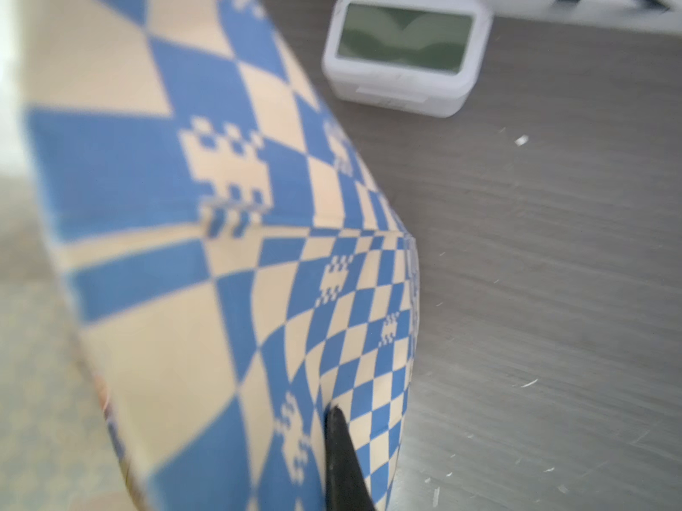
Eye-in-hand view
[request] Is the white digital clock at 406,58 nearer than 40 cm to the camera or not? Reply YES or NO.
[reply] YES
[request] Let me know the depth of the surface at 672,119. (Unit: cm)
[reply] 25.0 cm
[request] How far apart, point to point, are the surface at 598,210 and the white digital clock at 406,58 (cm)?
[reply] 21.2 cm
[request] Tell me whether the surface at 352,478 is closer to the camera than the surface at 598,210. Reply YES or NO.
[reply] YES
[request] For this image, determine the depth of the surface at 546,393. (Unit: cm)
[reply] 26.2 cm
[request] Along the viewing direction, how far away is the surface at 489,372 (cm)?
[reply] 27.2 cm
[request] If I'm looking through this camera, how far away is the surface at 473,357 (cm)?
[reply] 27.5 cm
